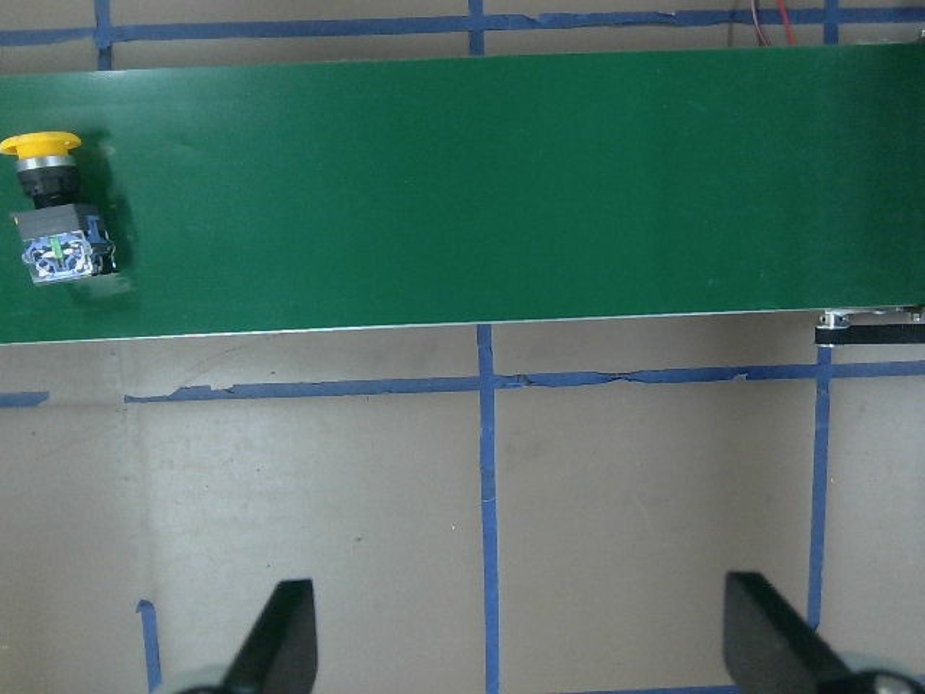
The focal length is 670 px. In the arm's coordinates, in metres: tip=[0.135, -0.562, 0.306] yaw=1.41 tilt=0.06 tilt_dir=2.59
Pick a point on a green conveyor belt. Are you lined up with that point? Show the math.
Green conveyor belt: pixel (704, 181)
Where the gripper would land: (474, 406)
Error right in the image ≈ 0.134 m
Error up in the image ≈ 0.138 m
Image right, in the arm's axes = (cos(yaw), sin(yaw)) = (cos(1.41), sin(1.41)) = (0.160, 0.987)
Image up, in the arm's axes = (-sin(yaw), cos(yaw)) = (-0.987, 0.160)
Move = error right × image right + error up × image up = 0.134 × (0.160, 0.987) + 0.138 × (-0.987, 0.160) = (-0.115, 0.154) m
Goal = tip + move = (0.135, -0.562) + (-0.115, 0.154) = (0.020, -0.408) m
Length of the move = √((-0.115)² + 0.154²) = 0.192 m
Lined up (within 0.02 m)? 0.192 ≥ 0.02, so no
